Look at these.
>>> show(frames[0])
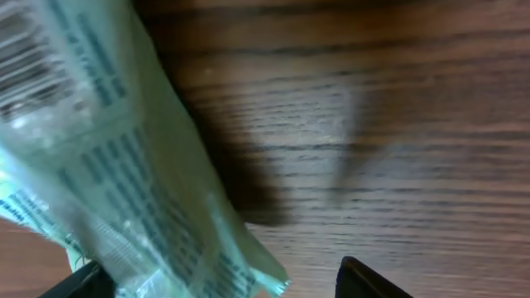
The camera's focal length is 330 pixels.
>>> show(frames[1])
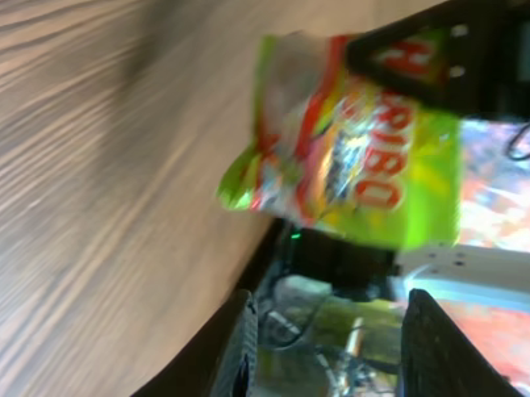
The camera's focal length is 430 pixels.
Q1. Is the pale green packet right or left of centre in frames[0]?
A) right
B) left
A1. B)

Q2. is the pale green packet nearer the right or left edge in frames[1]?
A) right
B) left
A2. A)

